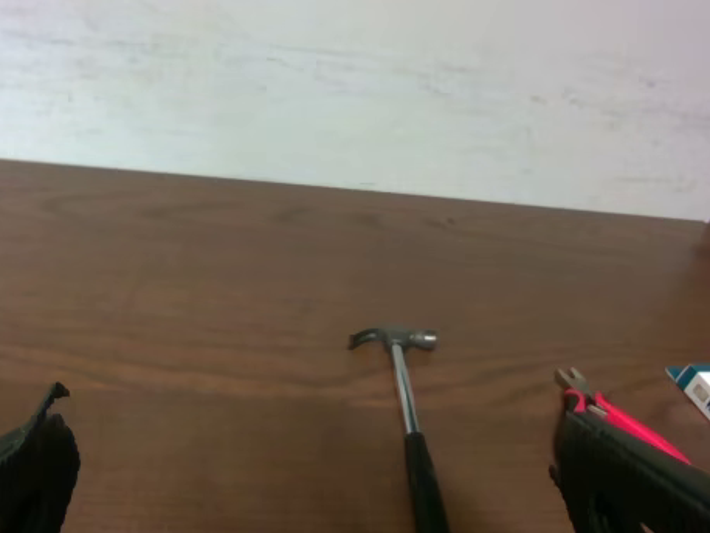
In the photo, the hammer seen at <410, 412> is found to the right of the gripper.
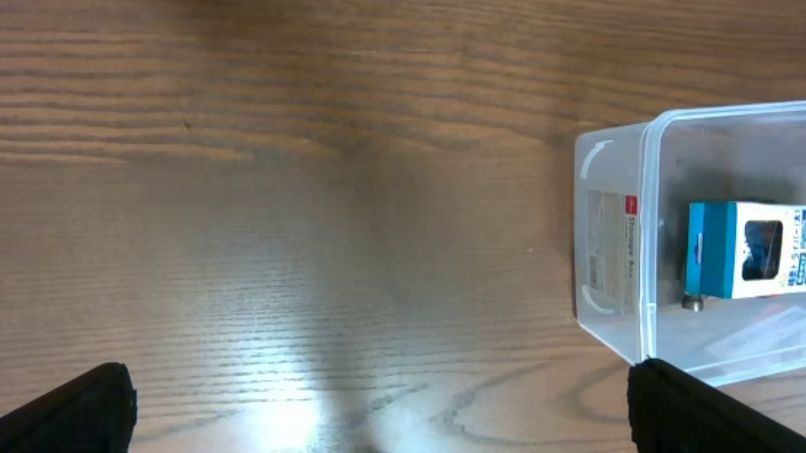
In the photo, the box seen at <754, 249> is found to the right of the gripper.
